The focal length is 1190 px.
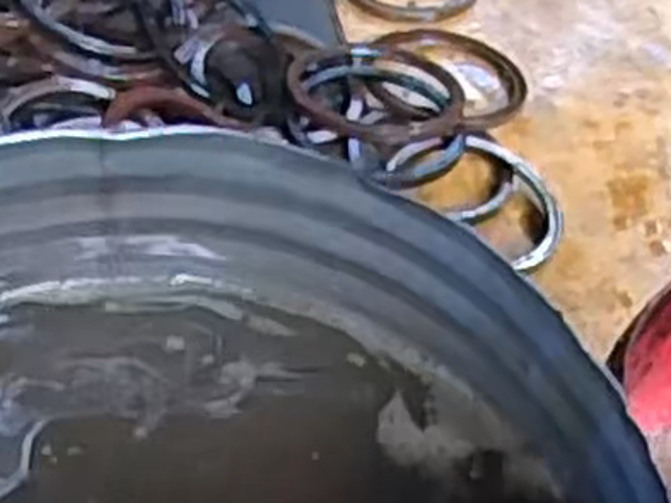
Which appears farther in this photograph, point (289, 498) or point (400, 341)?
point (400, 341)

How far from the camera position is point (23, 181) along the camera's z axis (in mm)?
748

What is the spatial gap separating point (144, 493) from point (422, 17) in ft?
3.05

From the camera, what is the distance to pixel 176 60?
3.975 ft

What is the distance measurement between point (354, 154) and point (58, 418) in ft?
1.92

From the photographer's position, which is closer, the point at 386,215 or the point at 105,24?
the point at 386,215

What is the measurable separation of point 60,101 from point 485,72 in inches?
20.27

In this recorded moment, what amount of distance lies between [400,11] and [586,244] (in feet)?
1.44

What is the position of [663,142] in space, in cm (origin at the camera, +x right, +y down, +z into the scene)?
(36.3, -12.0, 132.8)

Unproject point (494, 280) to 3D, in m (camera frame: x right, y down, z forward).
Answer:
(0.092, 0.017, 0.687)

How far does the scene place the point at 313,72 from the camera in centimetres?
132.4

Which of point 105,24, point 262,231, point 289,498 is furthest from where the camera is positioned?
point 105,24

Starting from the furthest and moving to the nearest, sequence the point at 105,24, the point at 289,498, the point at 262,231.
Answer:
the point at 105,24 > the point at 262,231 > the point at 289,498

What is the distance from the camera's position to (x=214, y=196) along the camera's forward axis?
0.77m

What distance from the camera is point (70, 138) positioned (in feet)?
2.41

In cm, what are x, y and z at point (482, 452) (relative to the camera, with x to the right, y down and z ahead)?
(9.3, 12.7, 74.2)

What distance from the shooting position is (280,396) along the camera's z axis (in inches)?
29.70

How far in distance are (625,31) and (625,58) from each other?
0.06 metres

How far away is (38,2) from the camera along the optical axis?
47.89 inches

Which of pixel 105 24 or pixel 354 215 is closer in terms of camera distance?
pixel 354 215

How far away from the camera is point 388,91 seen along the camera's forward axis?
4.354 feet

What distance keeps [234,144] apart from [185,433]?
7.20 inches

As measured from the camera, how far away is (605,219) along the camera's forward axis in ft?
4.07
